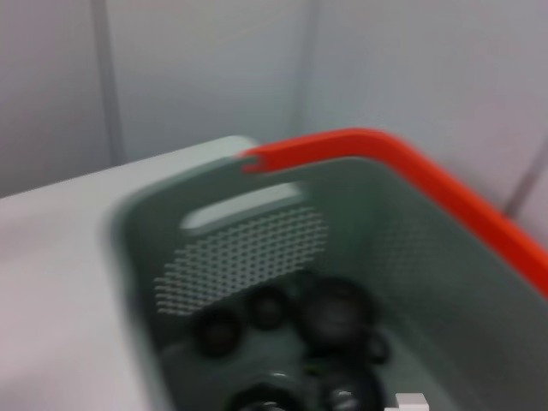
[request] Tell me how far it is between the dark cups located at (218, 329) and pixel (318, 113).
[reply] Roughly 404 mm.
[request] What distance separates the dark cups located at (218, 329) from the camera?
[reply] Roughly 504 mm.
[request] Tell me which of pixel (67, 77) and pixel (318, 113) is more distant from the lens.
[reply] Pixel (318, 113).
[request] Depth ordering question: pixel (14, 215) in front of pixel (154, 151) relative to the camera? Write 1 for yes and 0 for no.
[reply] 1
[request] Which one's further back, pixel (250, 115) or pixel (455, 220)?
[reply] Pixel (250, 115).
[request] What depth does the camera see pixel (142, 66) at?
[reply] Roughly 715 mm.
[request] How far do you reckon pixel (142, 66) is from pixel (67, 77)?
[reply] Roughly 98 mm.
